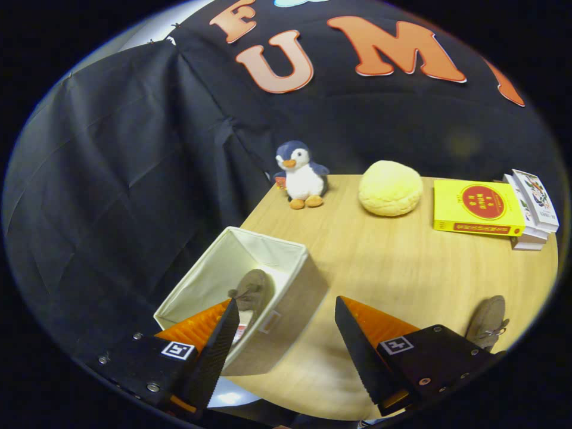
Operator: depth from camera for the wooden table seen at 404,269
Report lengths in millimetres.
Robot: around 341 mm
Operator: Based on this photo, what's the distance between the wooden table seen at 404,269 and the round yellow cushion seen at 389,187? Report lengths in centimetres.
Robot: around 21.2 cm
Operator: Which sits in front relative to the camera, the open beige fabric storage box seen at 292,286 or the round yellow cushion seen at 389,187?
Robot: the open beige fabric storage box
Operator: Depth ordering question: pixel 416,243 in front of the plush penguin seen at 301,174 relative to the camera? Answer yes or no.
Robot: yes
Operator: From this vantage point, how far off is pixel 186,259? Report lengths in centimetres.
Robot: around 78.6 cm
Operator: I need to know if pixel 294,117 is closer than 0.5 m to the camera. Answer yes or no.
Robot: no
